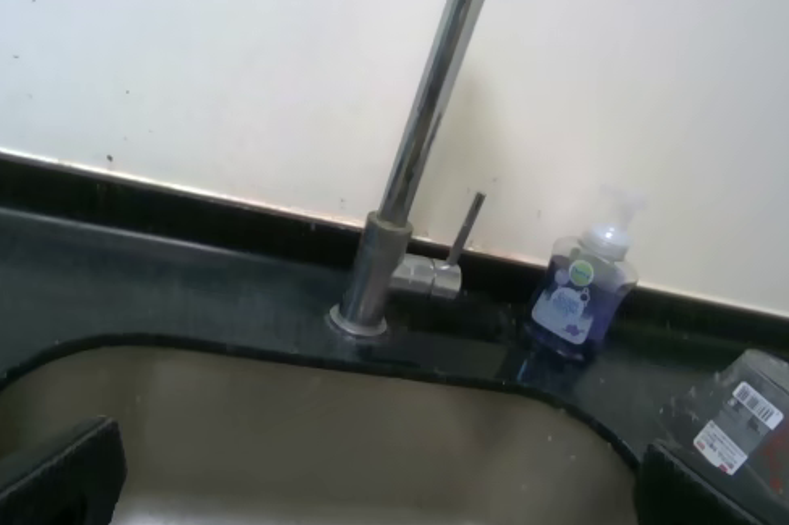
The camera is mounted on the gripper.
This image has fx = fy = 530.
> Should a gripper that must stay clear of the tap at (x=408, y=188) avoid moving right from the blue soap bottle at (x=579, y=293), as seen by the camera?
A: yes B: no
B
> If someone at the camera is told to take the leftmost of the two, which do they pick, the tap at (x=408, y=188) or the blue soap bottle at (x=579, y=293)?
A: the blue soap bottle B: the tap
B
